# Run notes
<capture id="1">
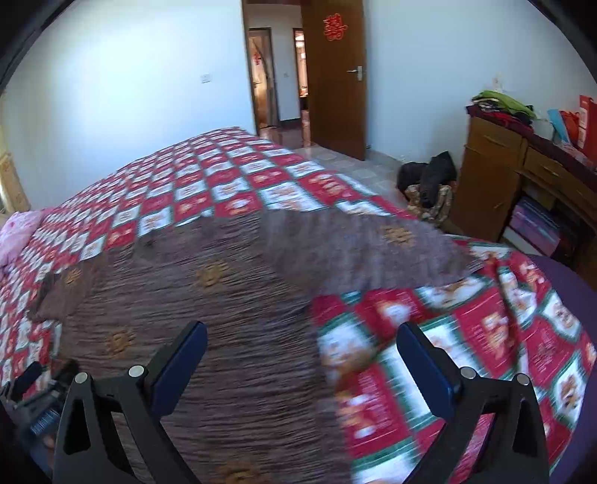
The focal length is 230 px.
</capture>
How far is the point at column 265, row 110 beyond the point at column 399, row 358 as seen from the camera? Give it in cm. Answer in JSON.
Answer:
{"result_cm": 324.9}
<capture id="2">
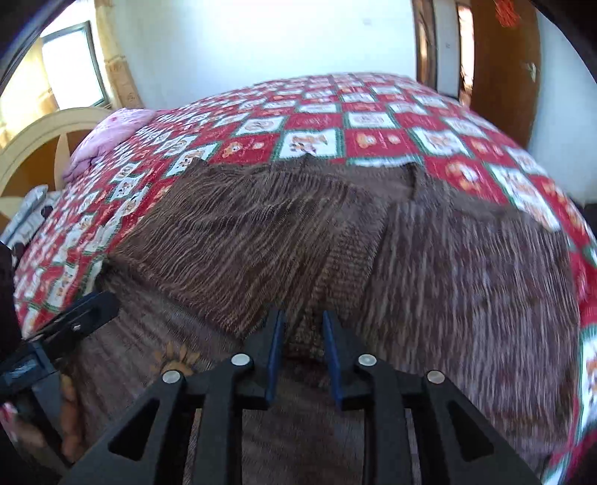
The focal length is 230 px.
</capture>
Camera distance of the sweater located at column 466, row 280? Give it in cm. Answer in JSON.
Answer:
{"result_cm": 11.1}
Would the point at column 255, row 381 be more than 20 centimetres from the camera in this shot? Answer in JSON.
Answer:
{"result": false}
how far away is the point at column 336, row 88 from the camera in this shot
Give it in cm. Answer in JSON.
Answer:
{"result_cm": 52.5}
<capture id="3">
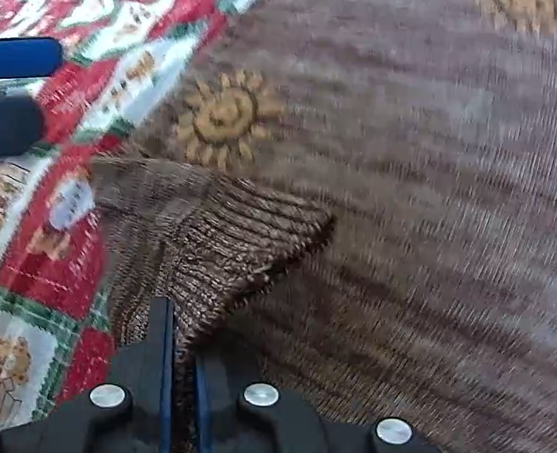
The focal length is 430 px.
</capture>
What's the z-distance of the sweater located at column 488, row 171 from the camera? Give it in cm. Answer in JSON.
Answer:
{"result_cm": 12.8}
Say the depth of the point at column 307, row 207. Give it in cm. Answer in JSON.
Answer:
{"result_cm": 13.7}
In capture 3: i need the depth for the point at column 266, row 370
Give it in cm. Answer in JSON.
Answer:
{"result_cm": 12.4}
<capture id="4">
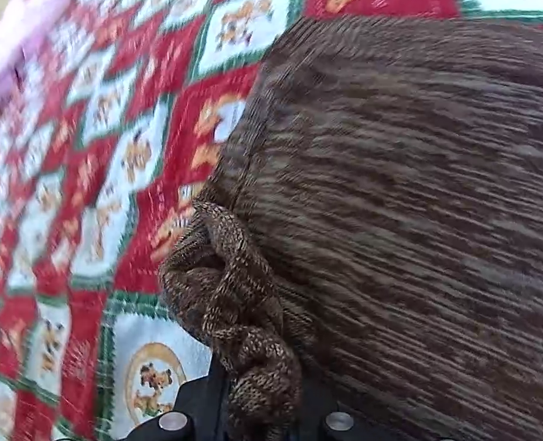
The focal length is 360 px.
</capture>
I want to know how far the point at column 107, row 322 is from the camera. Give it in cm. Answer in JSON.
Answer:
{"result_cm": 19.1}
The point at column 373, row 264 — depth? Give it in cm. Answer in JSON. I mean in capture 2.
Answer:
{"result_cm": 13.2}
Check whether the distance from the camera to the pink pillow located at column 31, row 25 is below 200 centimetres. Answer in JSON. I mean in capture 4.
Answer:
{"result": true}
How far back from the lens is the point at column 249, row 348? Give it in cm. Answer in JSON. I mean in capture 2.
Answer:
{"result_cm": 8.4}
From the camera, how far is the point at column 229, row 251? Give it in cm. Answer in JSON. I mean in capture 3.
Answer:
{"result_cm": 13.3}
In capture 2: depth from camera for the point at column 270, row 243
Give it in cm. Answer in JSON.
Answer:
{"result_cm": 15.6}
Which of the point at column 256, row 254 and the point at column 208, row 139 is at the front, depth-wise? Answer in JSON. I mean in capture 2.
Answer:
{"result": "point at column 256, row 254"}
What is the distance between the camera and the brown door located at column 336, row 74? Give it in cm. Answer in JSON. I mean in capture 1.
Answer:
{"result_cm": 176.6}
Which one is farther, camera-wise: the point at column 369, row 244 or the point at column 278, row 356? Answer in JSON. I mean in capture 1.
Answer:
{"result": "point at column 369, row 244"}
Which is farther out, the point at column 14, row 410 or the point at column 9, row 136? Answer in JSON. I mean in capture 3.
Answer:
{"result": "point at column 14, row 410"}
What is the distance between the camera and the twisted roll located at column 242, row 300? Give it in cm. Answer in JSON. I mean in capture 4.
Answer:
{"result_cm": 11.2}
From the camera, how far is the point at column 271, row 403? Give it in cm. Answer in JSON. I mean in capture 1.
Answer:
{"result_cm": 16.8}
